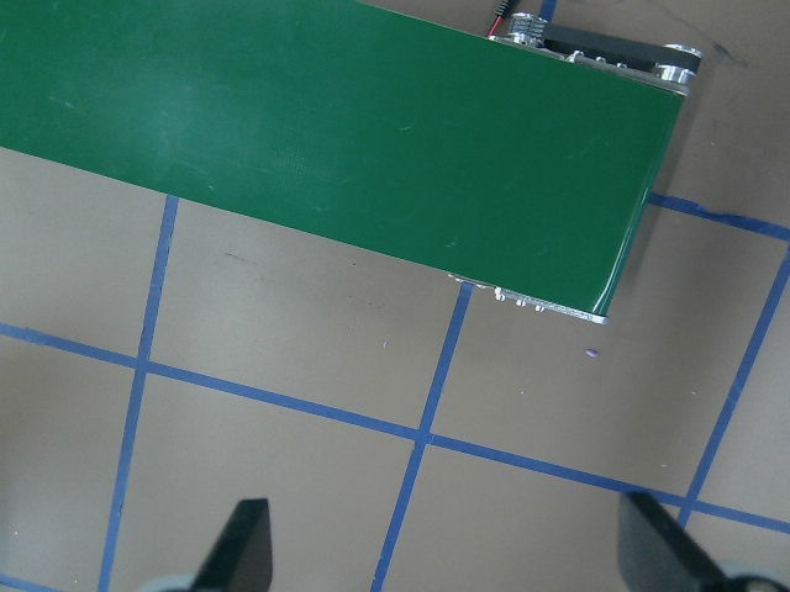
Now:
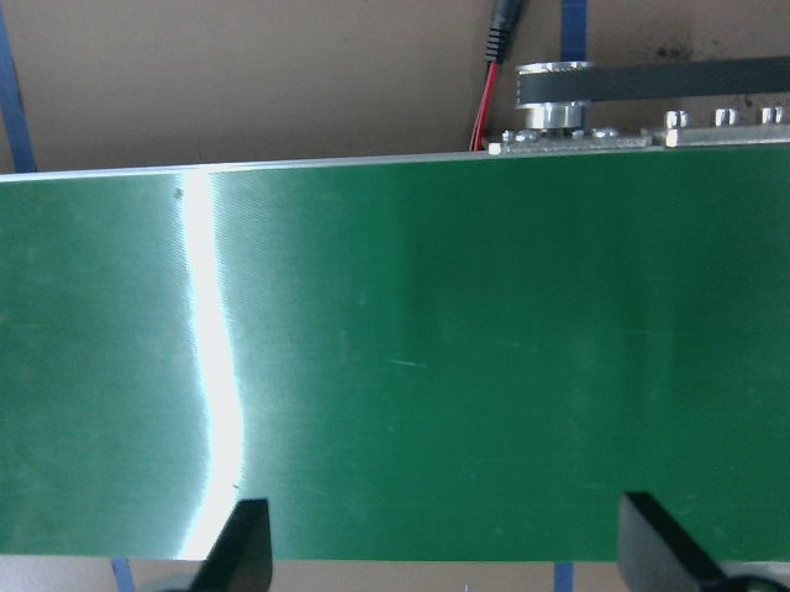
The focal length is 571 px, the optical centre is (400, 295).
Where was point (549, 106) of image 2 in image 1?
[523, 36]
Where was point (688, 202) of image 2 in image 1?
[573, 93]
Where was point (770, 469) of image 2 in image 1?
[580, 251]
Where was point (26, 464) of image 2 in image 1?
[177, 134]
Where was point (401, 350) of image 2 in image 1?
[414, 128]
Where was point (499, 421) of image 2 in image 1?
[452, 183]
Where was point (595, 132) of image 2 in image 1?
[542, 48]
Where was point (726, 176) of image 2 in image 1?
[593, 85]
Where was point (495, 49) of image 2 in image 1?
[502, 10]
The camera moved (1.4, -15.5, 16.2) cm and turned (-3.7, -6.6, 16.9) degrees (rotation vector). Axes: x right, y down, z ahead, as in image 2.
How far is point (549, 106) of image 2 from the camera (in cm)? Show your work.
In image 1: (523, 36)
Lens distortion: small
With the camera's turn undone = (523, 36) rotated by (3.7, 6.6, -16.9) degrees = (506, -53)
Parallax in y = -53 - 106 = -159 px
Pixels from centre = -53 - 295 = -348 px
Depth = (focal length * move down - pixels from centre * move ahead) / parallax = (571 * (-15.5) - (-348) * 16.2) / (-159) = (-8850.5 - (-5637.6)) / (-159) = -3212.9 / (-159) = 20.2 cm
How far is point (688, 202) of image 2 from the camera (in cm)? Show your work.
In image 1: (573, 93)
Lens distortion: small
With the camera's turn undone = (573, 93) rotated by (3.7, 6.6, -16.9) degrees = (575, -12)
Parallax in y = -12 - 202 = -214 px
Pixels from centre = -12 - 295 = -307 px
Depth = (focal length * move down - pixels from centre * move ahead) / parallax = (571 * (-15.5) - (-307) * 16.2) / (-214) = (-8850.5 - (-4973.4)) / (-214) = -3877.1 / (-214) = 18.1 cm
